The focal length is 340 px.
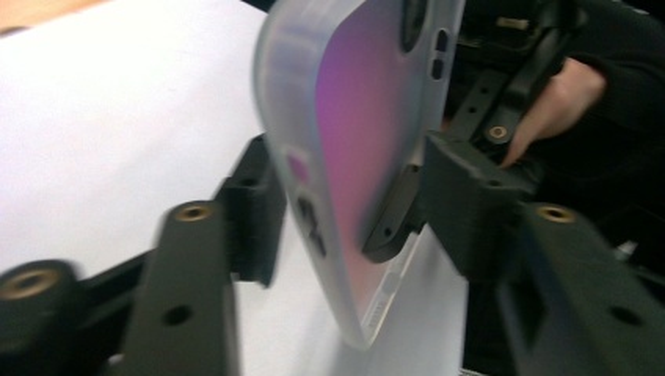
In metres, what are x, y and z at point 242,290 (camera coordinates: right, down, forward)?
(-0.065, 0.074, 0.245)

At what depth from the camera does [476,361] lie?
26.6 cm

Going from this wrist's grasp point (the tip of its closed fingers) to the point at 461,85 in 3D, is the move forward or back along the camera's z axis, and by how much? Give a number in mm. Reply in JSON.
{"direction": "forward", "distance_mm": 53}

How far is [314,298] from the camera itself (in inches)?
10.12

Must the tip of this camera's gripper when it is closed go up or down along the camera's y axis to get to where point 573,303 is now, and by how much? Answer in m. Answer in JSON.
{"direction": "down", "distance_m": 0.023}

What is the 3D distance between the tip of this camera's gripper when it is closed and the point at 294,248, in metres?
0.182

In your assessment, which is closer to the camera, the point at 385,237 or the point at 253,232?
the point at 253,232

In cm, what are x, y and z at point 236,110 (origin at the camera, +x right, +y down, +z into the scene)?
(-10.3, -8.3, 36.2)

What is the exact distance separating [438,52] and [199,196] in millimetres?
217

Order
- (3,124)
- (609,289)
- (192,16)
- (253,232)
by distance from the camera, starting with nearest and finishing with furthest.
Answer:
(609,289)
(253,232)
(3,124)
(192,16)

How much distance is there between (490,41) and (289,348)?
213 millimetres

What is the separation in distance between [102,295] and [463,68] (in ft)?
0.510

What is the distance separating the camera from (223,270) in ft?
0.213

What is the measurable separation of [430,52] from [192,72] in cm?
31.4

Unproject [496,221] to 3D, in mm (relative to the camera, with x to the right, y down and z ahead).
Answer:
(40, 8, 84)

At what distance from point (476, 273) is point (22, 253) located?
27.2 cm

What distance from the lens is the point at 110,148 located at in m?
0.288

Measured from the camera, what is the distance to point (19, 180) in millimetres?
247

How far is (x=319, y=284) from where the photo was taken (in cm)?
26.5

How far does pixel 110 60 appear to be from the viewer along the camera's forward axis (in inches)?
13.94

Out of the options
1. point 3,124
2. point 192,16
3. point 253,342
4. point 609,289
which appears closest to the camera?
point 609,289

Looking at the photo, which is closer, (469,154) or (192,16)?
(469,154)

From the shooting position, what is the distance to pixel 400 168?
0.151 meters

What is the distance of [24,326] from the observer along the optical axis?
0.180ft

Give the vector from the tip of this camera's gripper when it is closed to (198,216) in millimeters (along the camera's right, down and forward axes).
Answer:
(-36, 11, -28)

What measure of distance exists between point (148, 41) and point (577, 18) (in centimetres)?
41.6

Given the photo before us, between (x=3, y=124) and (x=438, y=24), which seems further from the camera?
(x=3, y=124)
